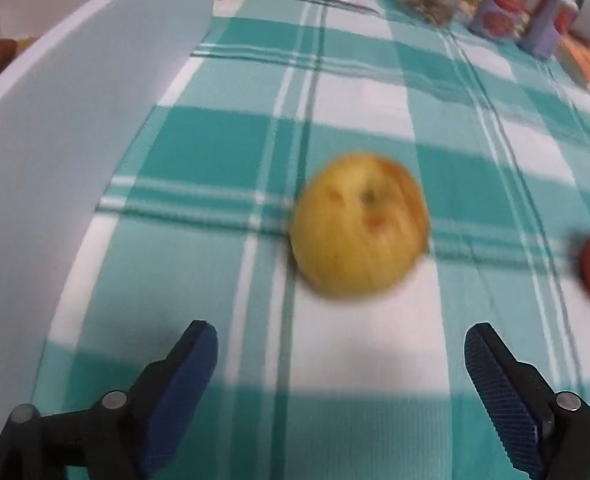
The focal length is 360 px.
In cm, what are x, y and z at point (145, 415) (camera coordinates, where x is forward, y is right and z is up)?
(6.8, -3.4, -3.8)

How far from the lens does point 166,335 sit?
0.507 feet

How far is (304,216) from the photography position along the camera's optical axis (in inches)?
6.20

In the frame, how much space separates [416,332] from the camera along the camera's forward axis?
0.548 feet

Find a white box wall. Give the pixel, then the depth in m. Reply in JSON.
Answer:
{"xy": [52, 122], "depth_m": 0.122}

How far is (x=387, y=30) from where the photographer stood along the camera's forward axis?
1.193ft

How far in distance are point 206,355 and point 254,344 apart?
0.055 m

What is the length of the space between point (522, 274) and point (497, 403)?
146 millimetres

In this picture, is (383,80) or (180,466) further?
(383,80)

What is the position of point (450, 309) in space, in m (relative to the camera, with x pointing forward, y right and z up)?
(0.176, 0.082, -0.037)

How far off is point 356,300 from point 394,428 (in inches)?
2.58

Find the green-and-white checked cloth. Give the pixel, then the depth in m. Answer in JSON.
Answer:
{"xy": [354, 455], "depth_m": 0.133}

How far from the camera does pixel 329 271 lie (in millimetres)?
153

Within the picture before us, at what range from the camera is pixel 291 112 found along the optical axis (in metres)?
0.249

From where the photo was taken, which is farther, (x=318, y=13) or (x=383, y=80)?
(x=318, y=13)

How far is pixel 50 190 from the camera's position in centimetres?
13.3

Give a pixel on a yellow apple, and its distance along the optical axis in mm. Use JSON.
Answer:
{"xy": [360, 222], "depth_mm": 145}

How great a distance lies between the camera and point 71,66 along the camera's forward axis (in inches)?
4.82

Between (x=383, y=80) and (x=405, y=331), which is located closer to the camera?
(x=405, y=331)

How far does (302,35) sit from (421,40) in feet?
0.495
